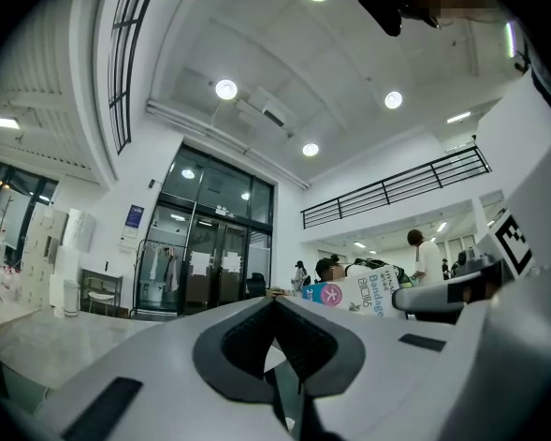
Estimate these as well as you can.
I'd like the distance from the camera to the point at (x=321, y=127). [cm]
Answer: I'd estimate 412.7 centimetres.
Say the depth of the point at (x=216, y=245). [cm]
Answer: The point at (x=216, y=245) sits about 327.4 centimetres away.
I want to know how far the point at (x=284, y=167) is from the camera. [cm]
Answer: It's roughly 525.3 centimetres from the lens.
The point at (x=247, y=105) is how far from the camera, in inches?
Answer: I'd estimate 117.6 inches.
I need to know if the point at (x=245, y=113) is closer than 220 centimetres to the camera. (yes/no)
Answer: No.
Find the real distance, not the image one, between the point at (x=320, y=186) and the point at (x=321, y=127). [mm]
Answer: That's roughly 2047 millimetres.
